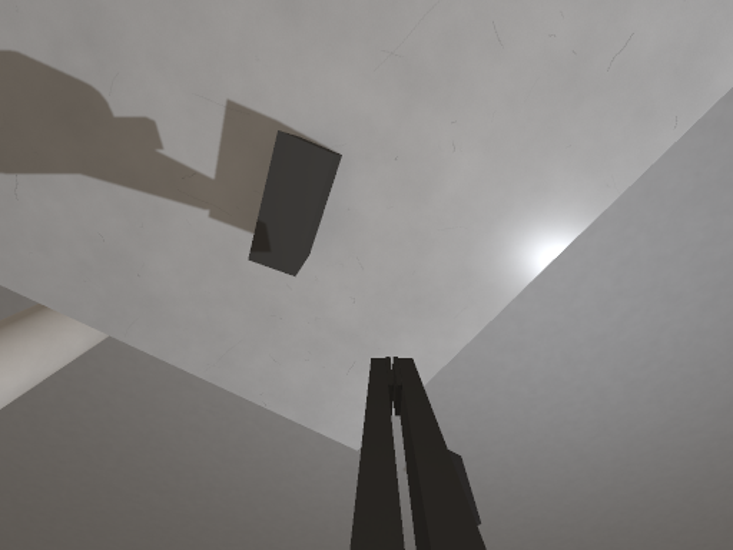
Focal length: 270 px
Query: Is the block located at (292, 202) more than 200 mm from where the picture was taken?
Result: no
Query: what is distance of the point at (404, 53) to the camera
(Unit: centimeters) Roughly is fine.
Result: About 18 cm from the camera.
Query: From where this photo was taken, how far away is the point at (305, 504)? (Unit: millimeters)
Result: 2026 mm.
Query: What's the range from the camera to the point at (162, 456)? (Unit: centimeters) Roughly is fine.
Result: 183 cm from the camera.
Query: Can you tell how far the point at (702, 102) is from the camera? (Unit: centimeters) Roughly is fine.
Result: Approximately 19 cm.
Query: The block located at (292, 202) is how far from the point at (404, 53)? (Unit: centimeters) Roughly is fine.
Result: My estimate is 13 cm.
